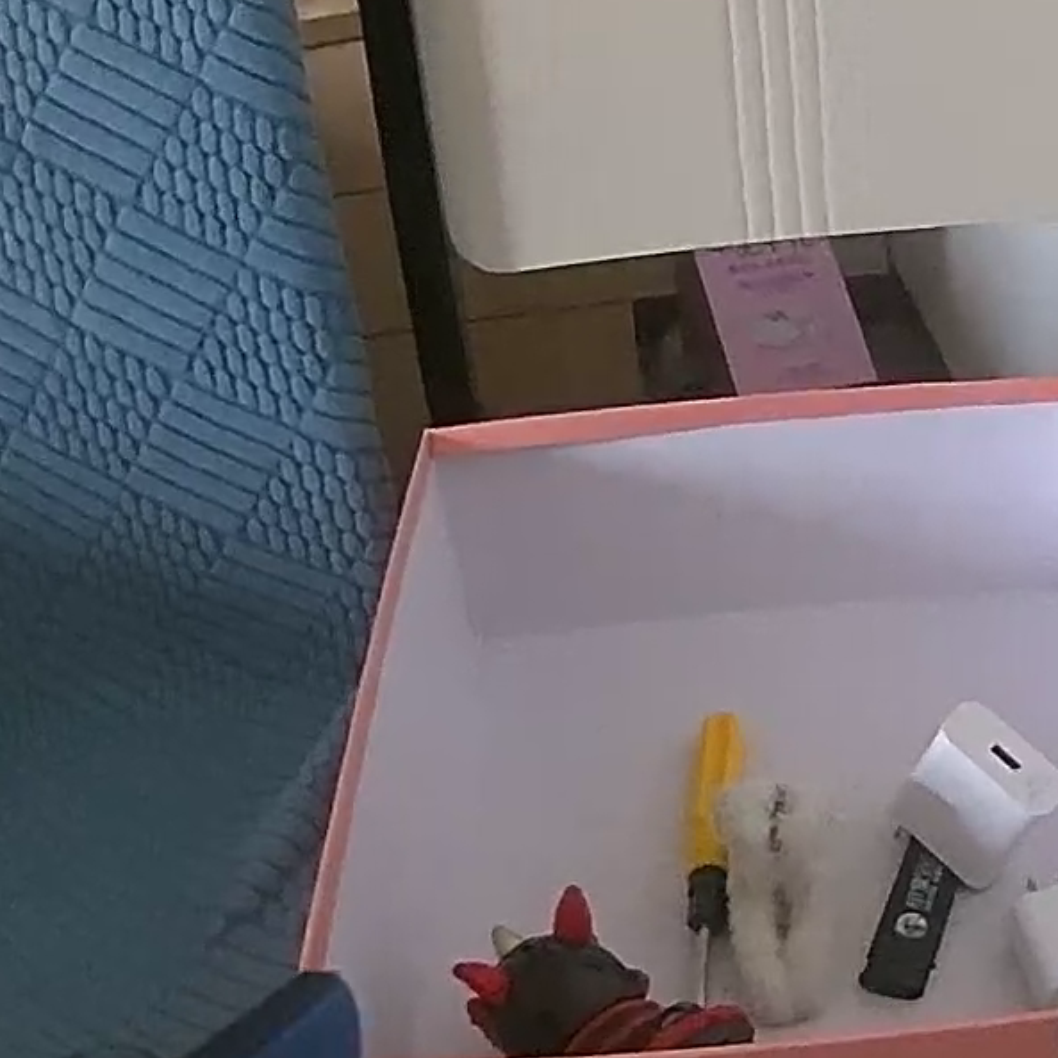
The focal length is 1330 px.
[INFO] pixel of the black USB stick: (917, 914)
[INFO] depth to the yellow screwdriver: 0.512 m
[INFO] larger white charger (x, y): (983, 789)
